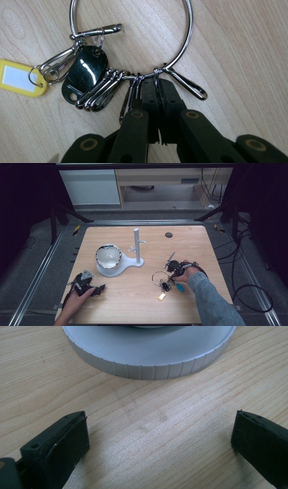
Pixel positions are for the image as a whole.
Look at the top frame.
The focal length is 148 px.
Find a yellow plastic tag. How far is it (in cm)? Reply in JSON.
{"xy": [19, 79], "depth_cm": 10.6}
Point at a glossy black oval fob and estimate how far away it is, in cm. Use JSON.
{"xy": [83, 72], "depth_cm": 10.2}
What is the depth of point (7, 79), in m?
0.107
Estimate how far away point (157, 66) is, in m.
0.110
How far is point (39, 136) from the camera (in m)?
0.113
